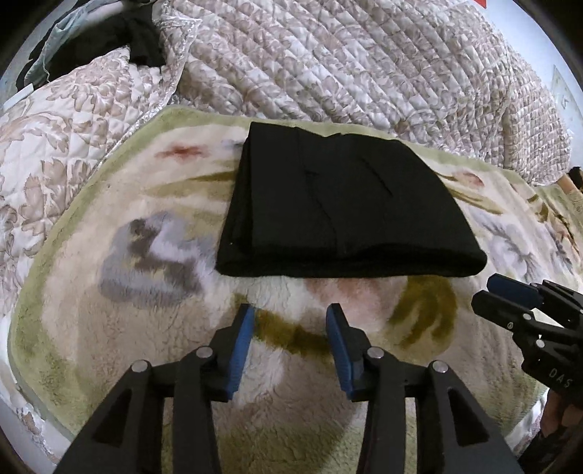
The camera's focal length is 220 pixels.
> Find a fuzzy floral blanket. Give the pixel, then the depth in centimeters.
column 145, row 328, 10 cm
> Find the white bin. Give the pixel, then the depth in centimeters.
I don't see a white bin.
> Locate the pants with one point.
column 346, row 204
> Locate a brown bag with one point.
I can't tell, because I don't see any brown bag.
